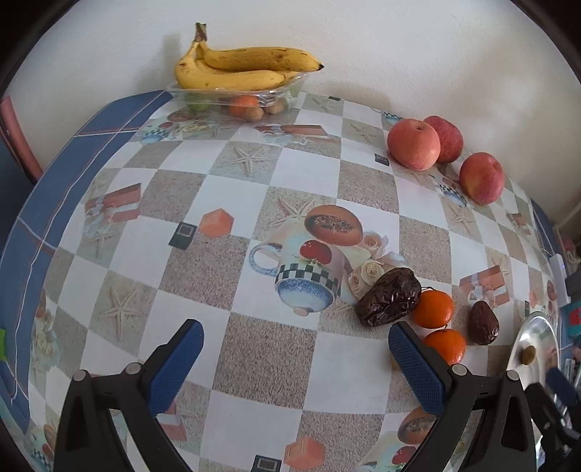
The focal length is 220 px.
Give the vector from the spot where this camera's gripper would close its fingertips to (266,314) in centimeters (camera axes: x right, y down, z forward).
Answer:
(-2.0, 1.0, 3.4)

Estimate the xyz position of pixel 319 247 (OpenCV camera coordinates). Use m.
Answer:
(0.021, -0.007, 0.191)

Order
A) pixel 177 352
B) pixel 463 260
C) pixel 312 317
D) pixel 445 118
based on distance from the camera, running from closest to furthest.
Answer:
pixel 177 352 → pixel 312 317 → pixel 463 260 → pixel 445 118

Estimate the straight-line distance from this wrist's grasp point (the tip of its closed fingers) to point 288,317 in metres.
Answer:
0.037

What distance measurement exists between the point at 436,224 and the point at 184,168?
0.289m

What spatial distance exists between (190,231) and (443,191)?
30.9 centimetres

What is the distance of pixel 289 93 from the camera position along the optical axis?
241 mm

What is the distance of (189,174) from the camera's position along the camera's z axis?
21.1 cm

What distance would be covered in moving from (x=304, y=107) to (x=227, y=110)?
12.3 centimetres

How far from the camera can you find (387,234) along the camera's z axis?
0.202m

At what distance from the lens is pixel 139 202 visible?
192 millimetres

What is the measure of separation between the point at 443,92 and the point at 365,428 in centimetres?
49.3

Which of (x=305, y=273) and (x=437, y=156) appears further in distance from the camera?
(x=437, y=156)

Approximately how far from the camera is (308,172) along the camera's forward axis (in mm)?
225

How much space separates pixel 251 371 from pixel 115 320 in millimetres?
129

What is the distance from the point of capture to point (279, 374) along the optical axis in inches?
5.72

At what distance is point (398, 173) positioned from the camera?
245 mm

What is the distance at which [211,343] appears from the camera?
150 millimetres

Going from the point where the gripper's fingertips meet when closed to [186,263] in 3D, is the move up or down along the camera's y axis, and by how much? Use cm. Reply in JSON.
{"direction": "up", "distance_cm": 2.8}

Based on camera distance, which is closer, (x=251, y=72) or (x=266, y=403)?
(x=266, y=403)

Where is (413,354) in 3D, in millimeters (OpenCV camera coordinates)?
(53, 44, 82)

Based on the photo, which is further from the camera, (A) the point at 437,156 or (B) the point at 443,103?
(B) the point at 443,103

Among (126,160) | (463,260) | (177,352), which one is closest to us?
(177,352)

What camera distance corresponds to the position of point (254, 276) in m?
0.175

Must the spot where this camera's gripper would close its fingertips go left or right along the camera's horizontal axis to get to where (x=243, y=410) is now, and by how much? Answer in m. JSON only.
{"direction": "left", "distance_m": 0.036}

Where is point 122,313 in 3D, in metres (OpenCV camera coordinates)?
(-0.148, 0.050, 0.147)
